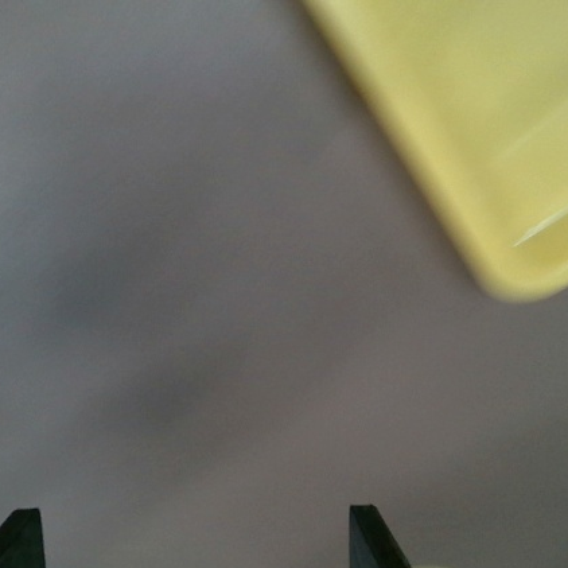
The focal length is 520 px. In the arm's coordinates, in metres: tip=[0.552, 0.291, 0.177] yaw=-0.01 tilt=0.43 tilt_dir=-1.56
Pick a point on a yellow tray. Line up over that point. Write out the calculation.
Yellow tray: at (516, 107)
Where the gripper would land: (206, 272)
Gap right in the image ≈ 0.168 m
Gap up in the image ≈ 0.092 m
Image right, in the arm's axes = (cos(yaw), sin(yaw)) = (cos(-0.01), sin(-0.01)) = (1.000, -0.010)
Image up, in the arm's axes = (-sin(yaw), cos(yaw)) = (0.010, 1.000)
Move = gap right × image right + gap up × image up = 0.168 × (1.000, -0.010) + 0.092 × (0.010, 1.000) = (0.169, 0.090) m
Target = tip + move = (0.552, 0.291) + (0.169, 0.090) = (0.721, 0.381) m
Length of the move = √(0.169² + 0.090²) = 0.191 m
Lined up before the move (within 0.02 m)? 0.191 ≥ 0.02, so no
